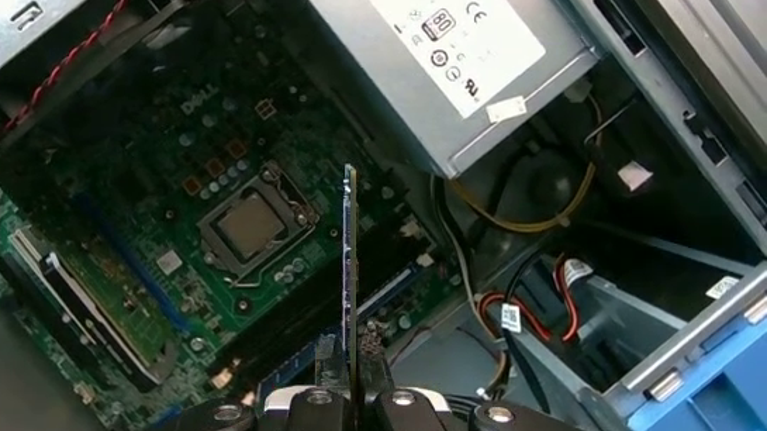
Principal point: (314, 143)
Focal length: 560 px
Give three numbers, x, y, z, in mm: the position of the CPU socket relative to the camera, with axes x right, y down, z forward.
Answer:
(-29, 46, 353)
